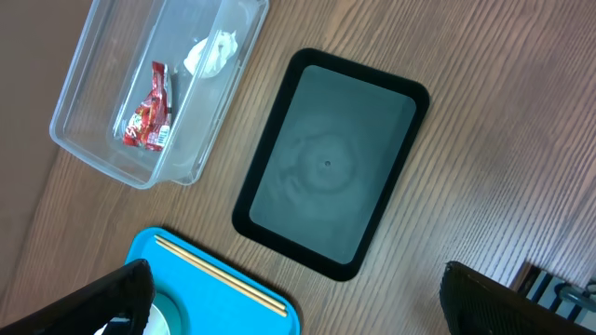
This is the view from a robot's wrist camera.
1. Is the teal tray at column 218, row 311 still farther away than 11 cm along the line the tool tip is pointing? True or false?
true
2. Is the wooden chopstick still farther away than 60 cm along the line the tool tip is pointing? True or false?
false
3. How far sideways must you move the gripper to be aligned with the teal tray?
left 12.2 cm
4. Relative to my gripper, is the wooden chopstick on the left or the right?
left
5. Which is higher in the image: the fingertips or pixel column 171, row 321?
the fingertips
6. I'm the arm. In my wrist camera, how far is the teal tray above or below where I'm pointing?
down 33.1 cm
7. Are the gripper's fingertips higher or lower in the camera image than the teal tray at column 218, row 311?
higher
